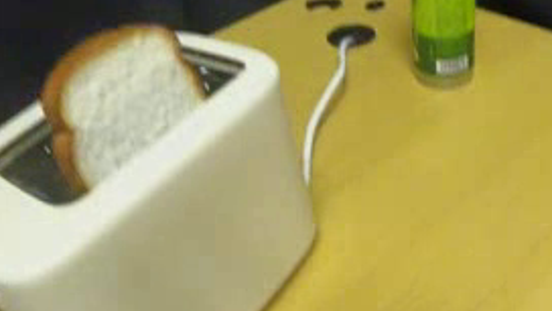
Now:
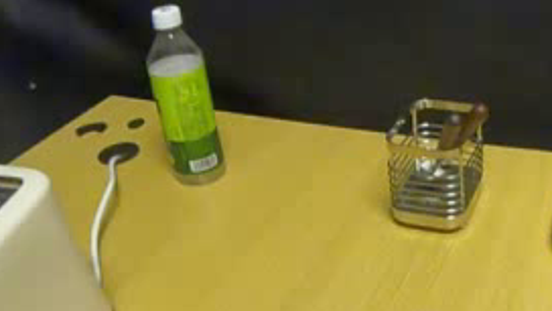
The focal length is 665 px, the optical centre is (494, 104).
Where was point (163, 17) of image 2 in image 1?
out of view
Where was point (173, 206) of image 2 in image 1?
[408, 109]
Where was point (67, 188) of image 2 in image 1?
[287, 72]
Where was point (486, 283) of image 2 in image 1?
out of view
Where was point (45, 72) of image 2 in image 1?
out of view
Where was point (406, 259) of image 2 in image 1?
out of view
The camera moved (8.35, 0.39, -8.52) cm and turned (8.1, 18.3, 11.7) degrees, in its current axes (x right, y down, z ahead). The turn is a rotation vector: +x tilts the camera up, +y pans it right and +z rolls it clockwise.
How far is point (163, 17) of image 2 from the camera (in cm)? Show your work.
Same point in image 1: out of view, so can't triangulate
Estimated depth ≈ 61.7 cm
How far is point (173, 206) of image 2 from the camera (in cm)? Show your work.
Same point in image 1: (408, 109)
Lens distortion: too large to triangulate
Estimated depth ≈ 62.5 cm
